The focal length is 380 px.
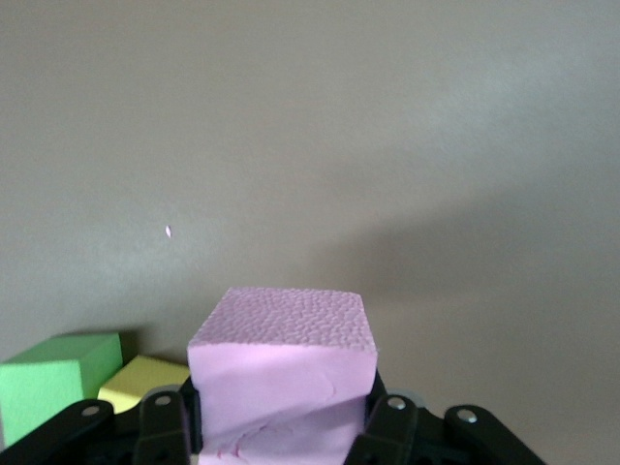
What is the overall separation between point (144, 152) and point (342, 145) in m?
0.161

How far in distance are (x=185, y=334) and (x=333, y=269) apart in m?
0.138

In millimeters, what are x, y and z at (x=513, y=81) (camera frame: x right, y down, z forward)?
(165, -128, 307)

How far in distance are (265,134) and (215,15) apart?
0.331 ft

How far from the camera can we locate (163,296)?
315 mm

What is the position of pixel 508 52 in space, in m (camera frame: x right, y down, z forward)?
(0.160, -0.151, 0.305)

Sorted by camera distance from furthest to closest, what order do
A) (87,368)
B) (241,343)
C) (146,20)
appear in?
(146,20)
(87,368)
(241,343)

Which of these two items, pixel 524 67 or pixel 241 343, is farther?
pixel 524 67

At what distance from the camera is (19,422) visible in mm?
266

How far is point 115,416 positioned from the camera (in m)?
0.112

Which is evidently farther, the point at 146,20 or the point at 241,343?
the point at 146,20

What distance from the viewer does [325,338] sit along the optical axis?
0.392 feet

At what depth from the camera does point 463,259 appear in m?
0.318

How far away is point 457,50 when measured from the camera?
11.95 inches

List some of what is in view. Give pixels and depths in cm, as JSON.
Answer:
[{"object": "yellow block", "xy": [145, 380], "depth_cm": 28.7}, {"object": "pink block", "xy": [281, 368], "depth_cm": 11.5}]

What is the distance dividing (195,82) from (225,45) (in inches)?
1.52

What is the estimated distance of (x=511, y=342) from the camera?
32.5 cm

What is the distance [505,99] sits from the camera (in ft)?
1.009
